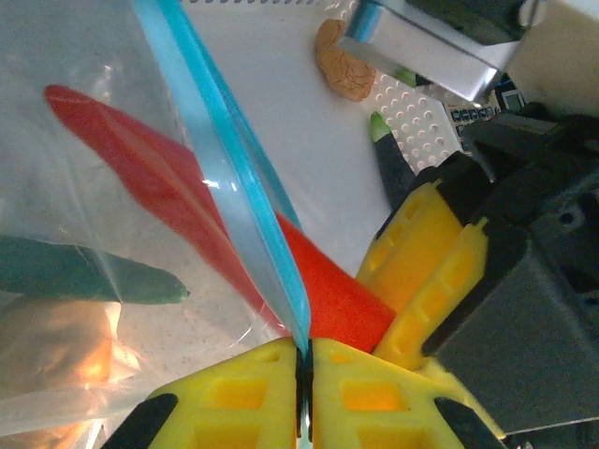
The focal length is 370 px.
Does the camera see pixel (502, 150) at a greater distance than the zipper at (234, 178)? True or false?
True
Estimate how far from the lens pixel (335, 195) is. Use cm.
Approximately 37.2 centimeters
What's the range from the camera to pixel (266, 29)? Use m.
Approximately 0.370 meters
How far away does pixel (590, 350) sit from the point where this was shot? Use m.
Approximately 0.077 meters
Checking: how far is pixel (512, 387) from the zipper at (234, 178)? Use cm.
Approximately 7.9 centimeters
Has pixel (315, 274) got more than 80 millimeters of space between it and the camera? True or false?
True
